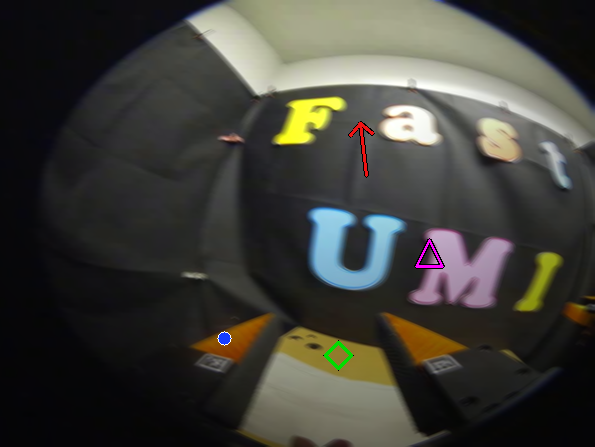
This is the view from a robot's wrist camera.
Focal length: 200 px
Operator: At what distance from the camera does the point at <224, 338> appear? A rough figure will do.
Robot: The estimated depth of the point at <224, 338> from the camera is 4 inches.
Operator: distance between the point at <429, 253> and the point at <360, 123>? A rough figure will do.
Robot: A straight line from the point at <429, 253> to the point at <360, 123> would be 26 inches long.
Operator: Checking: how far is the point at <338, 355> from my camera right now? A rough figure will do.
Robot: Looking through the camera, the point at <338, 355> is about 24 inches away.
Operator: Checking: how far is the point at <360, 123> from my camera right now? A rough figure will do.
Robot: The z-distance from the camera to the point at <360, 123> is 29 inches.
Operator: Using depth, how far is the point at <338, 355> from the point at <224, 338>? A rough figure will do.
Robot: The direct distance between the point at <338, 355> and the point at <224, 338> works out to 29 inches.
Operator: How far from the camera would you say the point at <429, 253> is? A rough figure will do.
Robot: The picture puts the point at <429, 253> at a depth of 22 inches.
